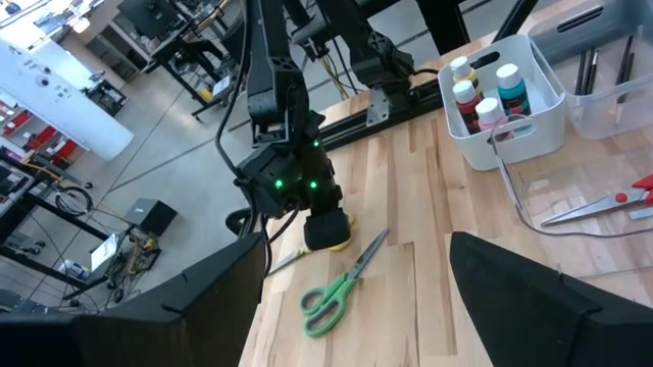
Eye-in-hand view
Need depth of pixel (105, 17) from the camera.
A. 5039 mm B. 9384 mm
Answer: A
Tell me the distance between the camera and pixel (592, 141).
A. 419 mm B. 739 mm C. 1302 mm D. 2295 mm
Answer: A
Checking: how far is pixel (127, 141) from my camera right now?
A. 5207 mm B. 8535 mm
Answer: A
Pixel (341, 140) vs pixel (163, 259): is the first one farther from the camera?
A. No B. Yes
Answer: A
distance from camera to pixel (513, 132)?
A. 206 mm B. 418 mm
Answer: B
Where along the depth axis is pixel (423, 95), counting from the camera?
A. 658 mm B. 1351 mm
Answer: A
How much is the distance from pixel (341, 140) to pixel (513, 132)?
A. 189 mm B. 48 mm C. 373 mm D. 95 mm
Answer: C
